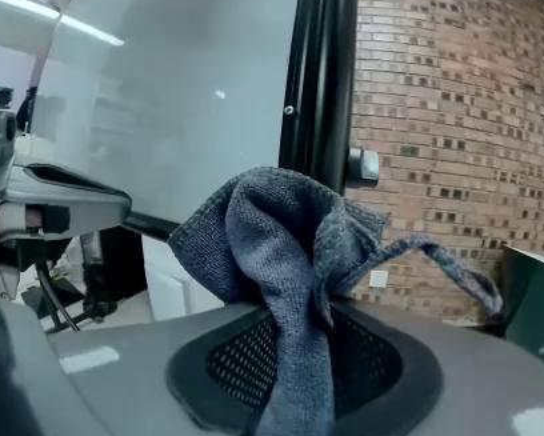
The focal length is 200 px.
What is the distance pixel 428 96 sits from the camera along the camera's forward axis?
2.065 feet

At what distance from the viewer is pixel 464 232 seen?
680mm

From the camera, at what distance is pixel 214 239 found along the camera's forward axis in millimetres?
103

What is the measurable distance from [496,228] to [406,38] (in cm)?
103.0

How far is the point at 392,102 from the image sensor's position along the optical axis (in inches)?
27.58

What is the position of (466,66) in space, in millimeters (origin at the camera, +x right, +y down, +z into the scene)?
(866, -706, 512)

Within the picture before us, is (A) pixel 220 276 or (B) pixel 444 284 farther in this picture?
(B) pixel 444 284

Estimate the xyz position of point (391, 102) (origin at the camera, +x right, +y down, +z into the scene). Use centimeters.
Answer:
(51.2, -51.5, 70.3)

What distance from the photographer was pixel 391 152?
2.465ft

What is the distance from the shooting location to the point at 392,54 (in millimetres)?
643

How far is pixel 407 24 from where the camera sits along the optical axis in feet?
1.873

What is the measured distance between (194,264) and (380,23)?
1207 millimetres

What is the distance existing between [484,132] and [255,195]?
3.670 feet

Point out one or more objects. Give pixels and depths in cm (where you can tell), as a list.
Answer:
- dark blue-grey cloth (287, 263)
- brick wall (490, 130): 53.8 cm

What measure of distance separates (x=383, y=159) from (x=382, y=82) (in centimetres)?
36.3

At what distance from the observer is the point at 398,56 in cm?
63.7
